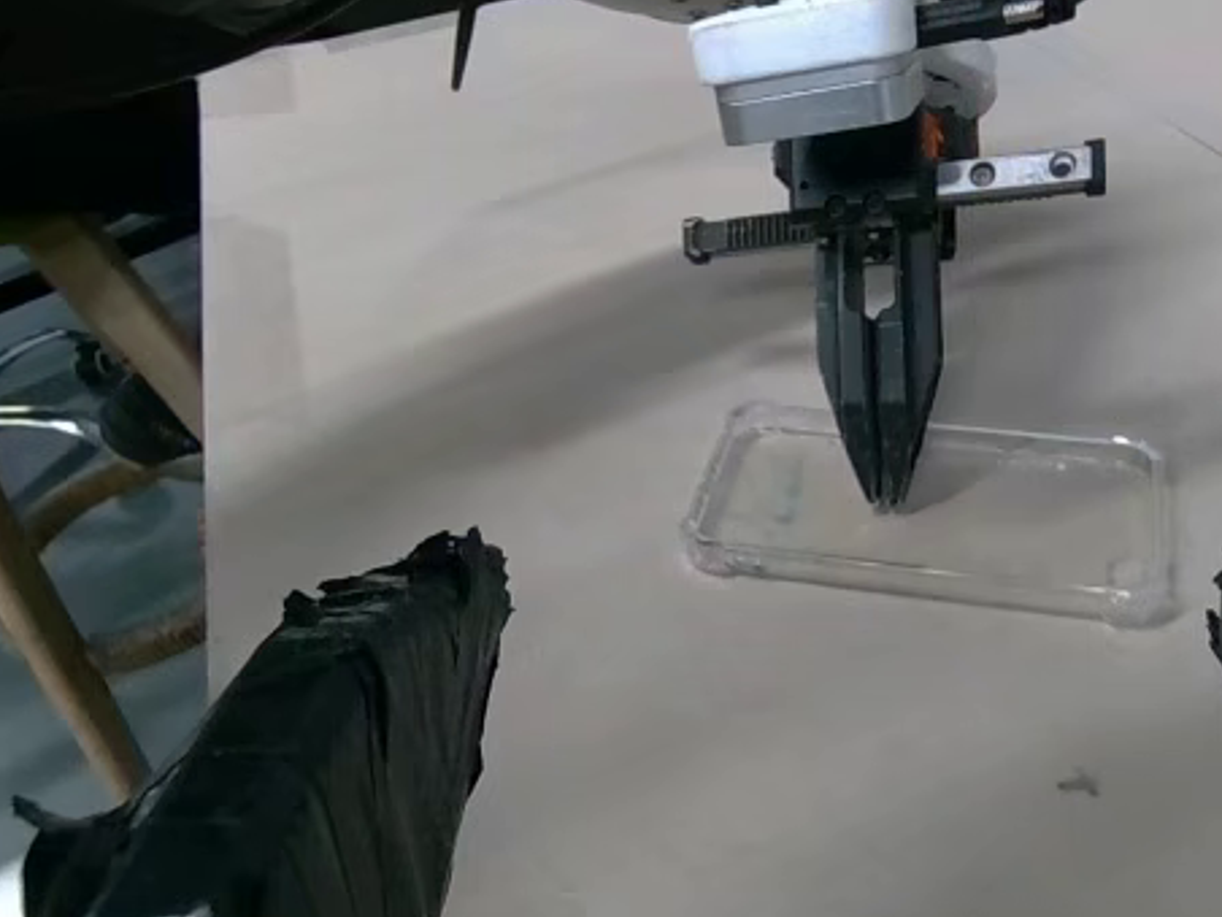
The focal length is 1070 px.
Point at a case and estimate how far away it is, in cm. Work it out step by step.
Location: (1031, 518)
Edges: (701, 479), (1176, 539)
Apparent span = sqrt((1176 - 701)**2 + (539 - 479)**2) = 479 px
Physical span ~ 12.6 cm
Depth = focal length * physical span / apparent span = 1070 * 12.6 / 479 = 28.1 cm
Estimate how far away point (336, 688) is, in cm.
6.9
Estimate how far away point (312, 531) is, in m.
0.308
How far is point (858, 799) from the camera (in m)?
0.227
